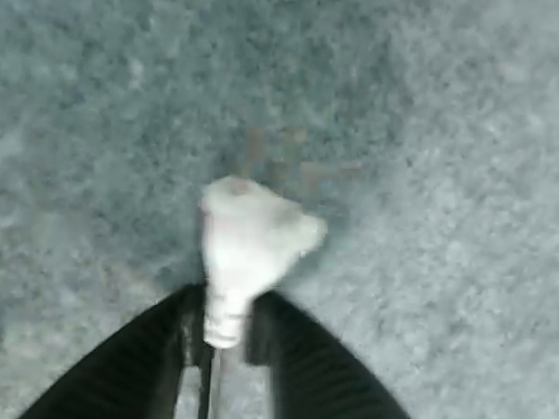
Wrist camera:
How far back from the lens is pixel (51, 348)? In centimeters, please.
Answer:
14.4 centimeters.
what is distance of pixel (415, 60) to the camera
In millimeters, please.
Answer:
129 millimeters.
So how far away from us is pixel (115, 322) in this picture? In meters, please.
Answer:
0.144 meters.
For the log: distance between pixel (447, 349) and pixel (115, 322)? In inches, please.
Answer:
4.0 inches.
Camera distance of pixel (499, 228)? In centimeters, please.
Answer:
14.8 centimeters.
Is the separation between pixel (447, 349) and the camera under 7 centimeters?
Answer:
No.
